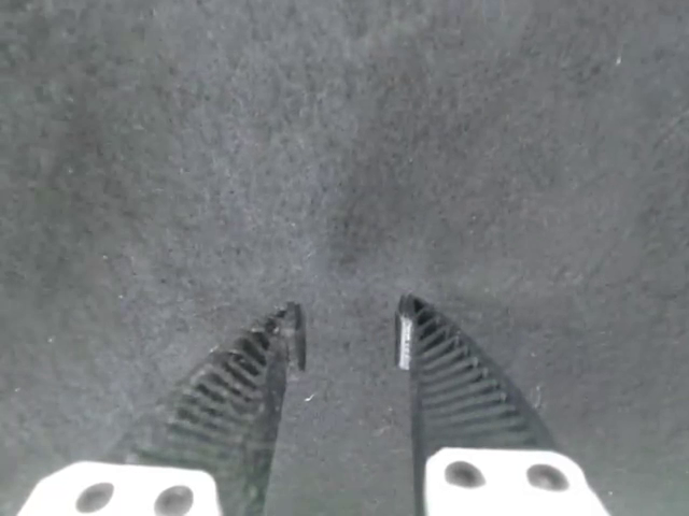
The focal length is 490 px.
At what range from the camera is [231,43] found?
114 millimetres

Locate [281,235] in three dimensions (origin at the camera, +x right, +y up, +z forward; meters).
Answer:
(-0.015, 0.004, 0.133)

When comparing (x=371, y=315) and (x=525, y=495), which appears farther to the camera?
(x=371, y=315)

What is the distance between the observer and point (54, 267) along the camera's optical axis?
138mm

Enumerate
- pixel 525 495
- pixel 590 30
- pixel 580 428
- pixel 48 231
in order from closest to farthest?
pixel 525 495
pixel 590 30
pixel 48 231
pixel 580 428

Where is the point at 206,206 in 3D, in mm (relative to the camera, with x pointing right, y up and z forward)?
(-35, 12, 130)

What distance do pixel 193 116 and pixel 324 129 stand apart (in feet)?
0.11

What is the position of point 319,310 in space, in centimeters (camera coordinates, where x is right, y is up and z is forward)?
(-0.5, -1.7, 14.1)

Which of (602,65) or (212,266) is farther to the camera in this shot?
(212,266)

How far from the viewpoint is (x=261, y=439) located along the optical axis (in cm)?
9.7

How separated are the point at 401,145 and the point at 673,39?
0.07 metres

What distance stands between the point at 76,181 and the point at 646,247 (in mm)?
152

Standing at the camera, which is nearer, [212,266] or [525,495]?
[525,495]

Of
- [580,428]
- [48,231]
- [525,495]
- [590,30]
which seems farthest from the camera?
[580,428]

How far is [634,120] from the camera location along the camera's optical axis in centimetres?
11.9

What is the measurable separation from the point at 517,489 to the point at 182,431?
57 millimetres

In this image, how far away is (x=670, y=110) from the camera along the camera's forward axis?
0.12m

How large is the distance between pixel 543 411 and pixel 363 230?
0.274 ft

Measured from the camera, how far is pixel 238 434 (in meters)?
0.09

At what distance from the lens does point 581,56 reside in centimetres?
11.4

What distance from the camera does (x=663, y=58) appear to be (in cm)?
11.4

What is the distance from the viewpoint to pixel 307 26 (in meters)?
0.11

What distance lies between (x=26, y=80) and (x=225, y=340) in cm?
8.5
